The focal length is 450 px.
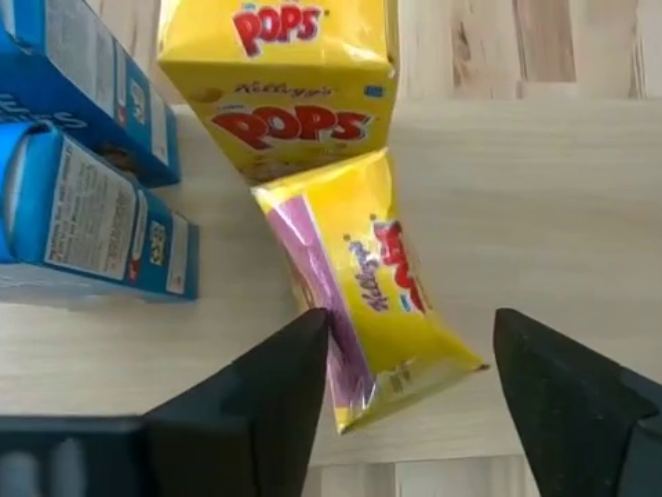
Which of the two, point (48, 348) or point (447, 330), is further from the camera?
point (48, 348)

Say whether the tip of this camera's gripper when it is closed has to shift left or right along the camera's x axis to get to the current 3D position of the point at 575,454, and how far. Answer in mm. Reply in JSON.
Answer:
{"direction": "right", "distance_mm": 18}

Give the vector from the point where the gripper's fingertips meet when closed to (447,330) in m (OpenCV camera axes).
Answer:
(0.008, 0.001, 0.004)

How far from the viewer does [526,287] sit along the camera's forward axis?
0.23m

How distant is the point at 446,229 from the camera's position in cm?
24.2

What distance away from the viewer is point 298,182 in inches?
4.62

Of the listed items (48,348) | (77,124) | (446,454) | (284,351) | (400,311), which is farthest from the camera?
(48,348)

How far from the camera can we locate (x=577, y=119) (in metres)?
0.25

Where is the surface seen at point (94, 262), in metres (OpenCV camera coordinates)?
(-0.076, 0.005, 0.151)

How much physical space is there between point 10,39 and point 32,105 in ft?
0.10

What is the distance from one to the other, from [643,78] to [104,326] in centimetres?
38.1

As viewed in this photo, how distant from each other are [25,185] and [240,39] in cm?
7.0

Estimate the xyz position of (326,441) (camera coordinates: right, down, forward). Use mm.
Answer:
(-2, 98, 227)

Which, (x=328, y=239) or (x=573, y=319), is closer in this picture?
(x=328, y=239)

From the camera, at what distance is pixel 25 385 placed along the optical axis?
241 mm

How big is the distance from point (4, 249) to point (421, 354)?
109mm

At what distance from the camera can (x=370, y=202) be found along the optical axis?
0.372 feet

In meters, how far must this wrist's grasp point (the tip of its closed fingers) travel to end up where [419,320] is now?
0.002

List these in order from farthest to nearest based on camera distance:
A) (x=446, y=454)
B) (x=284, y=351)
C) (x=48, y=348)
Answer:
(x=48, y=348) > (x=446, y=454) > (x=284, y=351)

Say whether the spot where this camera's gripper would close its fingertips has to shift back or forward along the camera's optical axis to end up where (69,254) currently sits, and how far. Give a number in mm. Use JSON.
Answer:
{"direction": "forward", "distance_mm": 31}

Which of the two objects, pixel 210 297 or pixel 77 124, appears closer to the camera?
pixel 77 124

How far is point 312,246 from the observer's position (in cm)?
11.3

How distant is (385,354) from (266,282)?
142 mm

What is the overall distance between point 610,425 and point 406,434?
0.592ft

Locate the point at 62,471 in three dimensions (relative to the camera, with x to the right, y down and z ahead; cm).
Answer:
(-2.1, 1.8, 3.8)

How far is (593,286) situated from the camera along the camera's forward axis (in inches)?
9.14

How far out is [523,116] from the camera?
25.0cm
